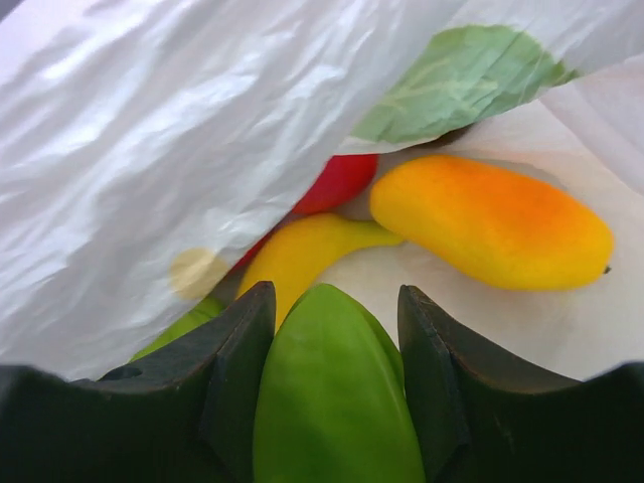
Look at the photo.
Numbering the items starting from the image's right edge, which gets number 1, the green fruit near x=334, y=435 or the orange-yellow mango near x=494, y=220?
the orange-yellow mango
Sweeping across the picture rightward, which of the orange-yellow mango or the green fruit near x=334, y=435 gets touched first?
the green fruit
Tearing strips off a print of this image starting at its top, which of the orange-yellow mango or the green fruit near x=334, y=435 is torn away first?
the orange-yellow mango
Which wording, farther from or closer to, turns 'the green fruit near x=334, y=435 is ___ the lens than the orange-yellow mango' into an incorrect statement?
farther from
